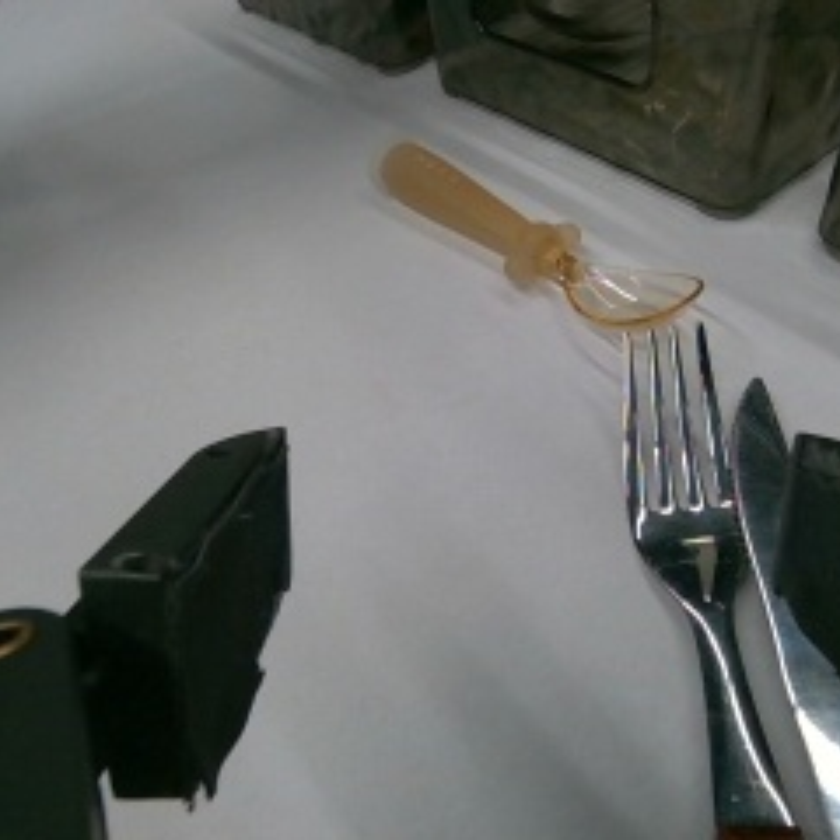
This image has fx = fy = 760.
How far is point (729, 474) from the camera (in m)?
0.168
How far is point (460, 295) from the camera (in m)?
0.225
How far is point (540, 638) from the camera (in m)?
0.153
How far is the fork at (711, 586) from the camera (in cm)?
15.4
